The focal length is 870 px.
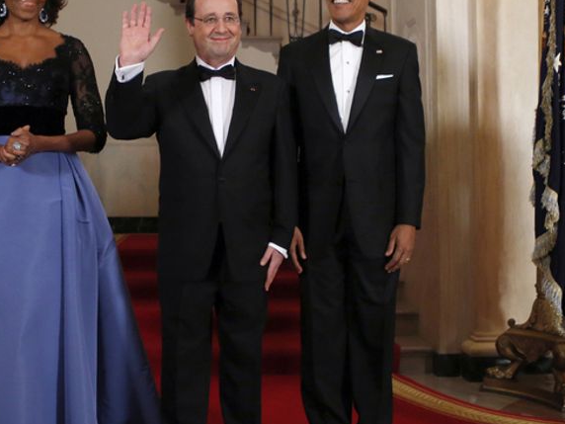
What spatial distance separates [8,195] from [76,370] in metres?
0.62

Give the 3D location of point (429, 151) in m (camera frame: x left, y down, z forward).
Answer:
(-0.83, -0.35, 5.06)

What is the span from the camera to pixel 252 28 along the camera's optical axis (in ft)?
30.0

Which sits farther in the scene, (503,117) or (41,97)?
(503,117)

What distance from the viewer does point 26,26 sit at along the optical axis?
115 inches

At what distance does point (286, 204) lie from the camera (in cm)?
301

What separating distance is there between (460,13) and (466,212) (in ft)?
3.66

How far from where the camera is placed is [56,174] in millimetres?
2898

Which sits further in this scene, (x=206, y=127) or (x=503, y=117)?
(x=503, y=117)

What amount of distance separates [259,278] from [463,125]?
236cm

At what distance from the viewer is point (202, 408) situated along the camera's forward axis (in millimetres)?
2977

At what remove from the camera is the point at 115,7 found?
7.04m

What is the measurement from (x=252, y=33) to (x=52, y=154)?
644 cm

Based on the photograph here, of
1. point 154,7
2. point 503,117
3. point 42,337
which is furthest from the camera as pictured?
point 154,7

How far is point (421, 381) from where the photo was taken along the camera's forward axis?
4878 millimetres

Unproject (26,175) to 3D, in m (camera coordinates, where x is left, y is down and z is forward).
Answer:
(0.85, -0.12, 2.84)

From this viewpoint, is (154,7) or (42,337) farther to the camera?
(154,7)

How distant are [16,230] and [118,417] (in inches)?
32.9

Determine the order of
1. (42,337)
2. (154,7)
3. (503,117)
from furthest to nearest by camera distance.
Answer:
1. (154,7)
2. (503,117)
3. (42,337)

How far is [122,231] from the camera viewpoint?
6448mm

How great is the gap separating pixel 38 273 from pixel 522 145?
3.10 m

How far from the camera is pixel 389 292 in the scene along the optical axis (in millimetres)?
3180

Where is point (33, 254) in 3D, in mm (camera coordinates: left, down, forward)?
(815, 139, 2813)
